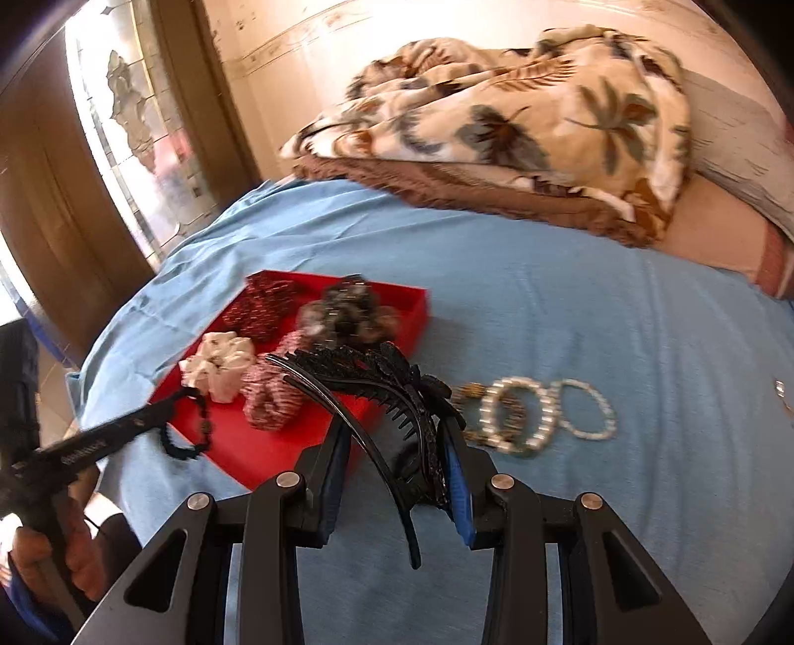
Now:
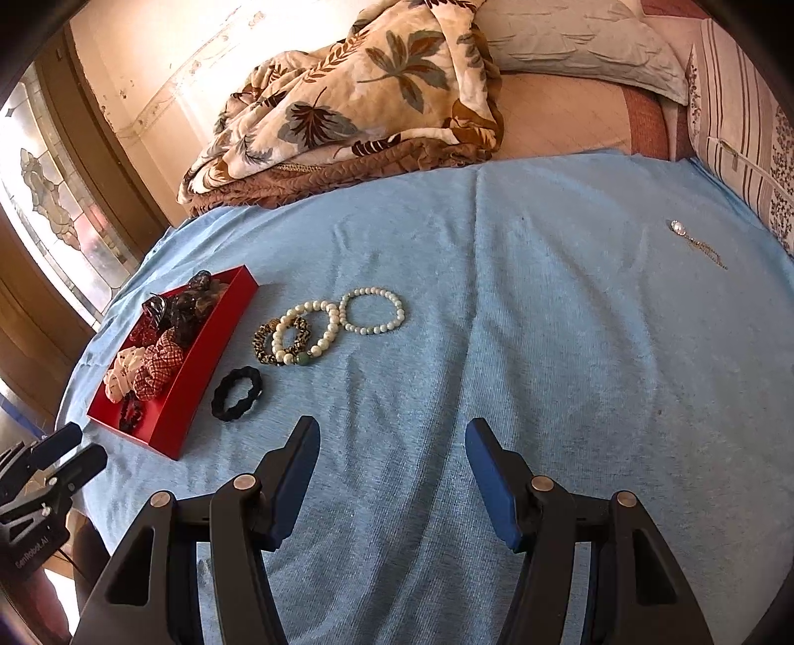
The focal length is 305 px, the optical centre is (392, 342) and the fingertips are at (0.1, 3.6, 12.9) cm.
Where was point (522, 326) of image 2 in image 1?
[689, 461]
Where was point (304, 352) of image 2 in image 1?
[522, 442]
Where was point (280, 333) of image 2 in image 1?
[492, 409]
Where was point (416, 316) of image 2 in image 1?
[621, 430]
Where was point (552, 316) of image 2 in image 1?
[706, 457]
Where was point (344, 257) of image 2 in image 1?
[542, 324]
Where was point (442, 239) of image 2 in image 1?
[636, 344]
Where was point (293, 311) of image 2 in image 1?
[505, 384]
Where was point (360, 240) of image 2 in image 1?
[557, 309]
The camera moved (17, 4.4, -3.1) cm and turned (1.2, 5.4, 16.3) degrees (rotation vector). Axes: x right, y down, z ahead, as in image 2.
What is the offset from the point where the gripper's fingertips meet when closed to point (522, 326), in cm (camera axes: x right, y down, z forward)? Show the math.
Same point in image 1: (689, 461)
Lens distortion: too large to triangulate
Estimated depth ≈ 20.3 cm
Right of the camera ≈ 9.3 cm
Down from the camera ≈ -1.2 cm
Offset = (right, down, depth) - fingertips = (9.3, -1.2, 20.3) - (0.1, 3.6, 12.9) = (9.2, -4.8, 7.4) cm
Between the fingers? no
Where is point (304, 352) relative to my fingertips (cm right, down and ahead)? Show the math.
Same point in image 1: (522, 442)
Lens distortion: too large to triangulate
Estimated depth ≈ 24.3 cm
Right of the camera ≈ -7.2 cm
Down from the camera ≈ 0.8 cm
Offset = (right, down, depth) - fingertips = (-7.2, 0.8, 24.3) - (0.1, 3.6, 12.9) = (-7.3, -2.8, 11.4) cm
Between the fingers? no
